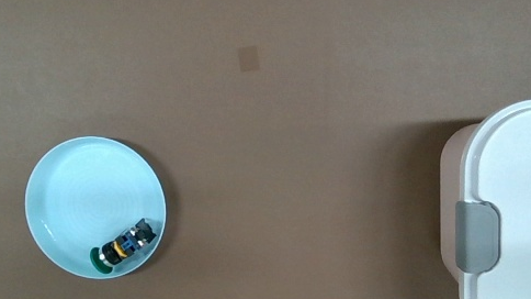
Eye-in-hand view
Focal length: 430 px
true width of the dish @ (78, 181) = 186 mm
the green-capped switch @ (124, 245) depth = 523 mm
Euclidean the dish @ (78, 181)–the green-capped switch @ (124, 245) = 110 mm
